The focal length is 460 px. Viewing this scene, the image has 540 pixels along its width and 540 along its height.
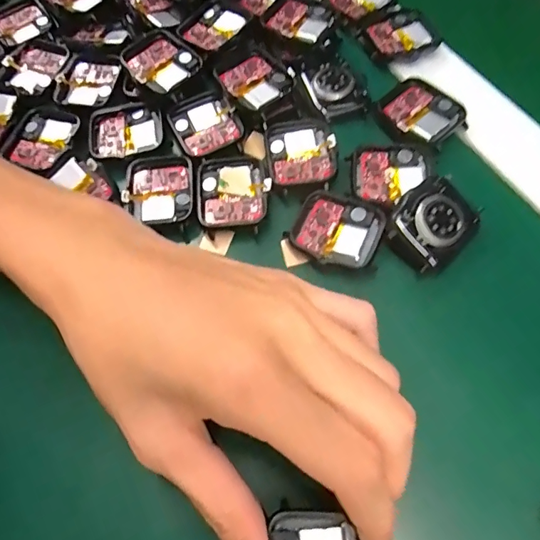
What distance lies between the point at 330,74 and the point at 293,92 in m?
0.027

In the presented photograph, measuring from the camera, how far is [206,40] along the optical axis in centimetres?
27.6

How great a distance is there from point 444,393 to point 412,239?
0.076 m

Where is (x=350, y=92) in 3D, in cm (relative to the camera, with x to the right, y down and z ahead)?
(4.7, -10.3, 26.5)

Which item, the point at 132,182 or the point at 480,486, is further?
the point at 132,182

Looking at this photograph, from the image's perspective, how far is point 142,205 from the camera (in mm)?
245

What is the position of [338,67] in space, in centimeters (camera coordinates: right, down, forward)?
(4.0, -12.0, 27.0)

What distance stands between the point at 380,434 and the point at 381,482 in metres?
0.014

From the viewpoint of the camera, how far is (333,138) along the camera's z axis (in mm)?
247

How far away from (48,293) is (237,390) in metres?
0.093

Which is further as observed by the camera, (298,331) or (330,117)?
(330,117)

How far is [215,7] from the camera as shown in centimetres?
28.9

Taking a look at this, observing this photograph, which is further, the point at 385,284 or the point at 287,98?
the point at 287,98

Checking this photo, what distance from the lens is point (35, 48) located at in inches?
11.63

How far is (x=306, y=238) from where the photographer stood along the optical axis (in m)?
0.228

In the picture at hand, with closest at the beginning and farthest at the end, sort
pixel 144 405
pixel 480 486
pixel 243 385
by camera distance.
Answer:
pixel 243 385
pixel 144 405
pixel 480 486

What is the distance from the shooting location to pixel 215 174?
9.70 inches

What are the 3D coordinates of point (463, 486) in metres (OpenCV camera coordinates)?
(0.088, 0.099, 0.208)

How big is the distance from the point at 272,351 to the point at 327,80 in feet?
0.616

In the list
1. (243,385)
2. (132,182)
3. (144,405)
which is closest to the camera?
(243,385)

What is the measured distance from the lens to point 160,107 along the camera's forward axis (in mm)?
265

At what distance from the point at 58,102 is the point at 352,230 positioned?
0.635ft

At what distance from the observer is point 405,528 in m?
0.204
